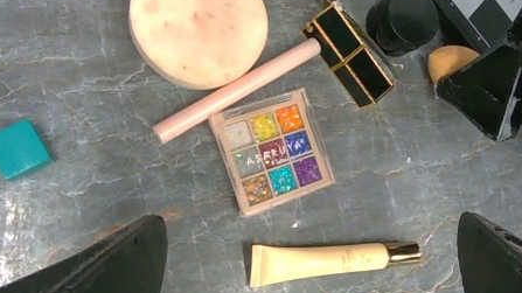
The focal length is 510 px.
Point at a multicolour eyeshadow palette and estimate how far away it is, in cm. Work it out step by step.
Pixel: (265, 131)
Opposite edges: (256, 102), (289, 200)
Apparent size = sqrt((289 - 256)^2 + (200 - 102)^2) = 103 px
Real size: about 7.0 cm
Distance from the camera = focal length * real size / apparent size = 510 * 7.0 / 103 = 34.7 cm
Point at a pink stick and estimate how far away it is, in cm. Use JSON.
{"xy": [168, 130], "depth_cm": 31.2}
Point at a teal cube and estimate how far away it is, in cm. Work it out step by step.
Pixel: (14, 145)
Opposite edges: (5, 127), (28, 173)
Apparent size = sqrt((28 - 5)^2 + (173 - 127)^2) = 51 px
Real size: about 2.7 cm
Distance from the camera = focal length * real size / apparent size = 510 * 2.7 / 51 = 27.0 cm
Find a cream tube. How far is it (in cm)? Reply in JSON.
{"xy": [282, 264], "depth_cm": 33.3}
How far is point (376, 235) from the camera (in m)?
0.377
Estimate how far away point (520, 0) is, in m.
0.429
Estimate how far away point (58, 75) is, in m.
0.301
